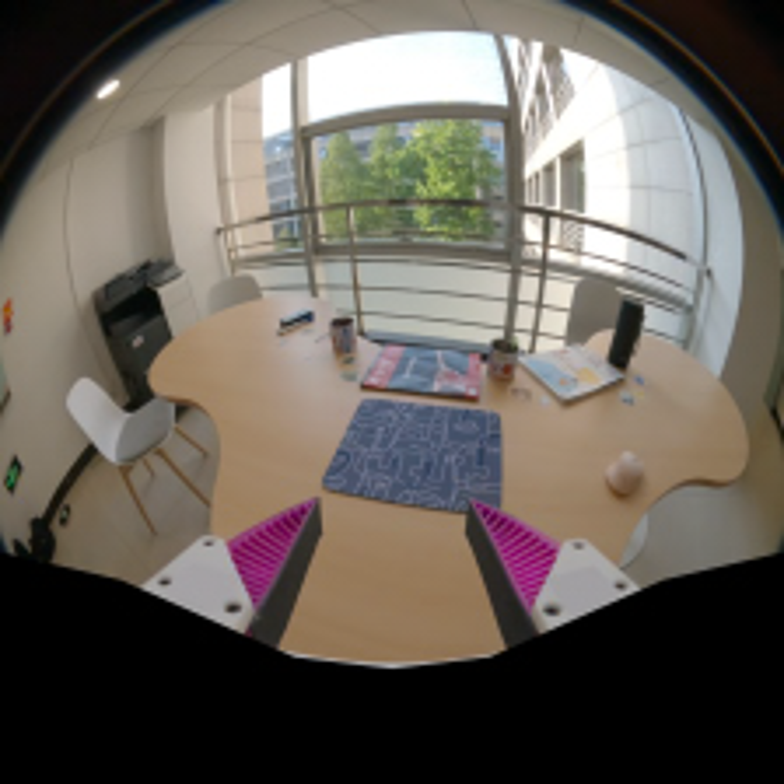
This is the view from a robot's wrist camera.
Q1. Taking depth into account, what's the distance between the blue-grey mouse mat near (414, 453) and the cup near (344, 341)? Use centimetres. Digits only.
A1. 43.0

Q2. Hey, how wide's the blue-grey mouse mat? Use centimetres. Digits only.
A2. 29.8

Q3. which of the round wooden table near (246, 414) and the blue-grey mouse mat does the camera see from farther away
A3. round wooden table

